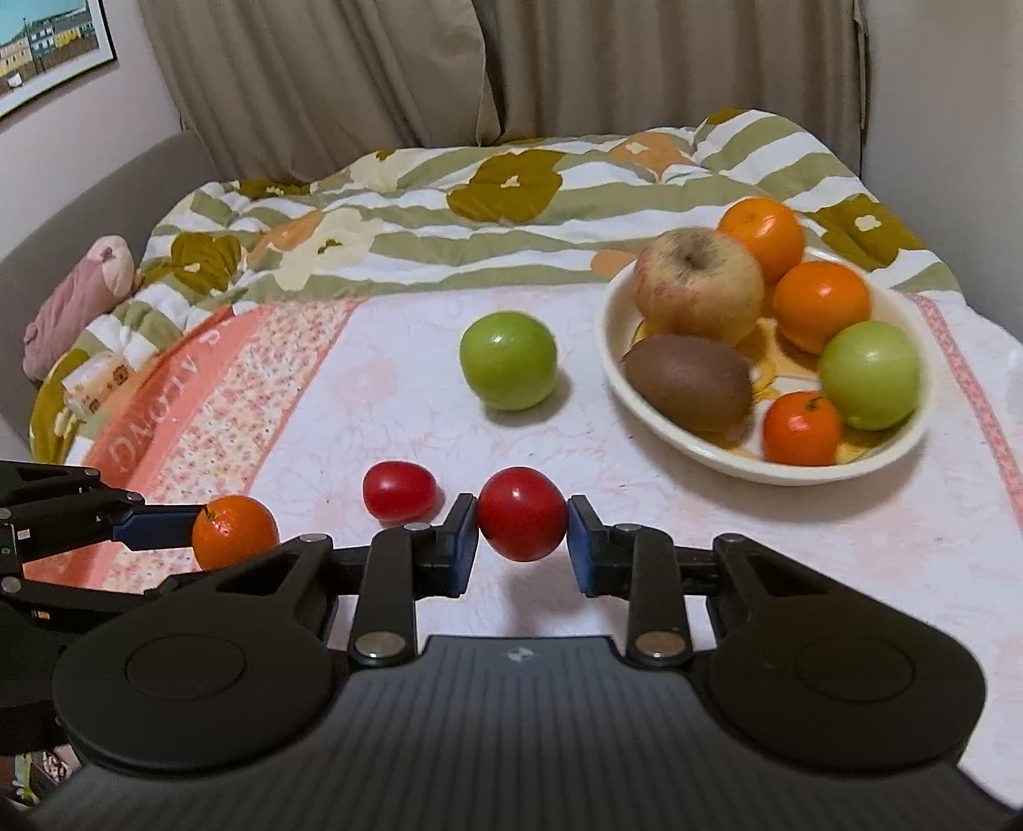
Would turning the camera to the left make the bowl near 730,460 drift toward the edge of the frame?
yes
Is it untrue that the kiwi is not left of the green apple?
no
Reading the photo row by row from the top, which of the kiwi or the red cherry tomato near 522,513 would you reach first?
the kiwi
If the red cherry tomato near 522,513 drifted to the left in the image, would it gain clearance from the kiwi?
yes
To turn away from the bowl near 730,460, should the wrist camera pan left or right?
left
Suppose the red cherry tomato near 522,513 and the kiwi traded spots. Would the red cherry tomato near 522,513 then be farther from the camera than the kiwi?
yes
